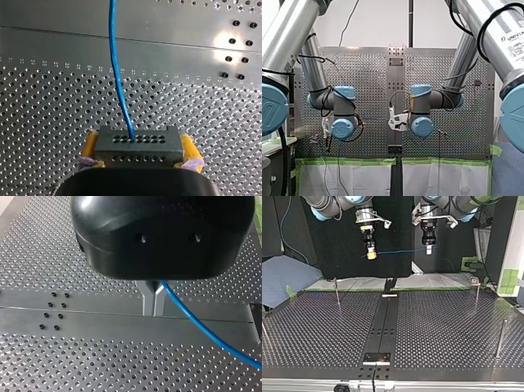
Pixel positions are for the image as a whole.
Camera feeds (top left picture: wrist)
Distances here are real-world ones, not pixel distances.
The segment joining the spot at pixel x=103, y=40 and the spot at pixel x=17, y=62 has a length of 6.2 in.
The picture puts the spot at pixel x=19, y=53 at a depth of 17.4 in.
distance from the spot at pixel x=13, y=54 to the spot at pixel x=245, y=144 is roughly 18.6 in
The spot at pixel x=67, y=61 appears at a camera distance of 17.5 in.
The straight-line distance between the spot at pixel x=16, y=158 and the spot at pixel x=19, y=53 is 8.3 in.
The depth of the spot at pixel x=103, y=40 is 17.1 in.
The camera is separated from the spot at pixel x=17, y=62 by 17.6 in.
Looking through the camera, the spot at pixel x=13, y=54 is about 17.4 in away.
